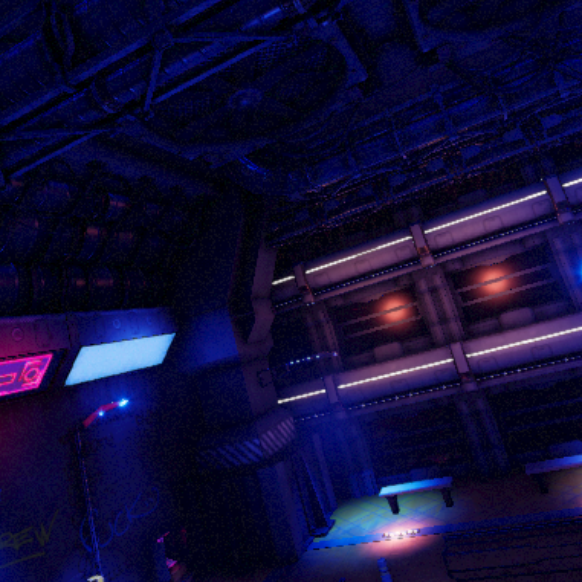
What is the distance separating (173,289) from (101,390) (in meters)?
4.45

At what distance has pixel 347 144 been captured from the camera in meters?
12.2

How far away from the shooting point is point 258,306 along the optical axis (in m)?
18.6

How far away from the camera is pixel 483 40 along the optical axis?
10.1 metres

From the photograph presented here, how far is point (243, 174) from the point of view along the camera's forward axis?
44.6 feet

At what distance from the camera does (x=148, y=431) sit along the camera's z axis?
17423 millimetres

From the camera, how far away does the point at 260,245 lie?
18061mm

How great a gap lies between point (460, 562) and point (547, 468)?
4403mm

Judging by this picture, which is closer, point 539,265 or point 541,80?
point 541,80

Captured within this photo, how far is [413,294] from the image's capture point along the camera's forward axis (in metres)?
19.8

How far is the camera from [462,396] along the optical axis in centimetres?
1877

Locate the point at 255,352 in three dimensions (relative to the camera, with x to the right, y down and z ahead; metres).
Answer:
(-1.32, 2.15, 18.98)

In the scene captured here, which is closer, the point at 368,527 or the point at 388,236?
the point at 368,527

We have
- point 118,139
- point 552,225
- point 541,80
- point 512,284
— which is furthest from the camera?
point 512,284

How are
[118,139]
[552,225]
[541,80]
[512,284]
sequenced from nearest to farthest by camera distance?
[541,80] → [118,139] → [552,225] → [512,284]

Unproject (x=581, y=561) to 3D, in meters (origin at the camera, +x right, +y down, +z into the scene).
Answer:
(6.54, 5.95, 11.87)

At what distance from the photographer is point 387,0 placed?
971 cm

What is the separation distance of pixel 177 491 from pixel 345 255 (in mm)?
10377

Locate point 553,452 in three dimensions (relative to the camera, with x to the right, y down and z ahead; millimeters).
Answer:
(9110, 5439, 17766)

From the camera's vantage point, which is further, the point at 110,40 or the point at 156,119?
the point at 156,119

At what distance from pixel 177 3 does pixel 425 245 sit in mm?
14915

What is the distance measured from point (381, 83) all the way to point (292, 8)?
24.9 ft

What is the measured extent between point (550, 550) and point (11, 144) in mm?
14264
